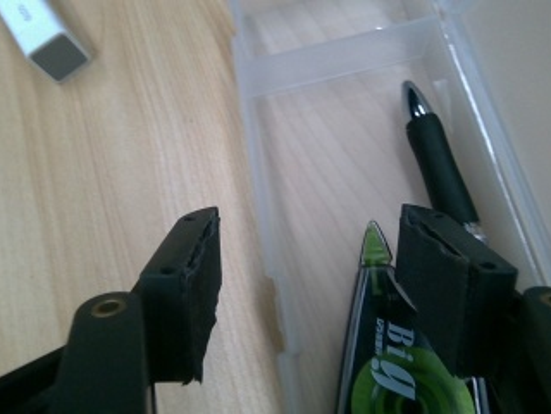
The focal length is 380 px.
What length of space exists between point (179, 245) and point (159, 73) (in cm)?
10.8

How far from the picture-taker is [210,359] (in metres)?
0.123

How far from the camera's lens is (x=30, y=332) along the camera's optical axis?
136 millimetres

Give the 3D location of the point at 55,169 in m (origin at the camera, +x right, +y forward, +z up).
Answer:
(-0.091, 0.155, 0.015)

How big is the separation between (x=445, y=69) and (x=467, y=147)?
1.27 inches

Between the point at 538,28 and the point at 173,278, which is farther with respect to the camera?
the point at 538,28

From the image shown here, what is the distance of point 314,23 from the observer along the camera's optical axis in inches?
6.08

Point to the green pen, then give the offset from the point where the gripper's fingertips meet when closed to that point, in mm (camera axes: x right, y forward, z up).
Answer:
(383, 363), offset (20, -9, -37)

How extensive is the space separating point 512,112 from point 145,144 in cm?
13.7

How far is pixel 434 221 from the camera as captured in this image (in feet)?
0.274

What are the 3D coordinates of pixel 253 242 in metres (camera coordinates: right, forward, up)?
(-0.008, 0.132, -0.012)

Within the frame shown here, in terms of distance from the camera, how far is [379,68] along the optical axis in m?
0.143

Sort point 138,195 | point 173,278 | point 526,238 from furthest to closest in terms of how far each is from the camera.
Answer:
point 138,195 > point 526,238 > point 173,278

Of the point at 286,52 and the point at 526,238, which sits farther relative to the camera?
the point at 286,52

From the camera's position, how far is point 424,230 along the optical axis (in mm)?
83

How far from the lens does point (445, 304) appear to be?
0.242 feet

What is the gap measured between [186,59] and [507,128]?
0.419 ft

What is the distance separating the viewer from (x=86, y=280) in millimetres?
138
